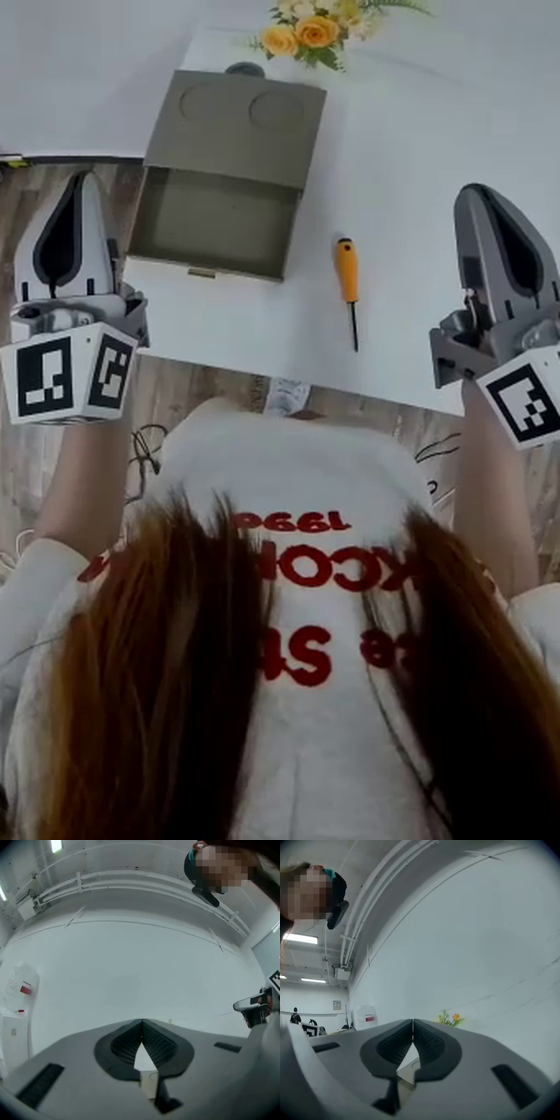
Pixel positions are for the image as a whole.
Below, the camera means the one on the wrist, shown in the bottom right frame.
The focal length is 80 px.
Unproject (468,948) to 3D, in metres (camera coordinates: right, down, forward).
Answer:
(0.280, -0.179, 0.427)

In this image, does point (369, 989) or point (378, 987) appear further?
point (369, 989)

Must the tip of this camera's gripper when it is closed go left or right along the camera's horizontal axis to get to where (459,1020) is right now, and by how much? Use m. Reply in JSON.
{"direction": "right", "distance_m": 0.195}

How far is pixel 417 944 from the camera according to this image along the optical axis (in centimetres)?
68.0

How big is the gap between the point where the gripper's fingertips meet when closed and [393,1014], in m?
0.820

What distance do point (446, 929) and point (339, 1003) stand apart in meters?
5.684

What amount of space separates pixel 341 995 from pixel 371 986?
441.2cm

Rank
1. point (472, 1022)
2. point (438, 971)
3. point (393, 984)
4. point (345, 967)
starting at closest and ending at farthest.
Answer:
1. point (472, 1022)
2. point (438, 971)
3. point (393, 984)
4. point (345, 967)

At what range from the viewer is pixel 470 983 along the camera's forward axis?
16.20 inches

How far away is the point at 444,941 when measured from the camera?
522mm

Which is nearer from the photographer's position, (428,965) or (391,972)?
(428,965)

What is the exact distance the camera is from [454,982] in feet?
1.541

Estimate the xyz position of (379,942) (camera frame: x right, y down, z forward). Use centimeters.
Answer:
(-67.0, -64.6, 122.3)

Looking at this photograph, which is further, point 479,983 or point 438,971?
point 438,971

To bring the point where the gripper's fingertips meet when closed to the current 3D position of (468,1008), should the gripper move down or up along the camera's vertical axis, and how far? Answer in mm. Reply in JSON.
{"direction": "down", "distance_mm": 102}

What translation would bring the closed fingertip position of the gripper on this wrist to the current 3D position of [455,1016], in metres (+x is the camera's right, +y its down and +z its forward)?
(0.179, 0.113, 0.244)

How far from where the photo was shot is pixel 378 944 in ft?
3.990

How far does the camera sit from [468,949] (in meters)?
0.426

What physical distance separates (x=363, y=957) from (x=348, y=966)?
4.071 feet

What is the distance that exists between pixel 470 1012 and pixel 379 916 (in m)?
2.225

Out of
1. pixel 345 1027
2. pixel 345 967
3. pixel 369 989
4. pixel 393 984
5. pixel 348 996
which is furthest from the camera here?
pixel 348 996

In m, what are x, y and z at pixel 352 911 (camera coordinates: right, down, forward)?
(-1.059, -1.115, 0.833)

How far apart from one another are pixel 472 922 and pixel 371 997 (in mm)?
1563

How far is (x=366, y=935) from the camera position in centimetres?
187.6

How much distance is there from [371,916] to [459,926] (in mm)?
2369

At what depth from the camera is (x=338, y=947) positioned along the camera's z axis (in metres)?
1.943

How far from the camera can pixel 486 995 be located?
1.179ft
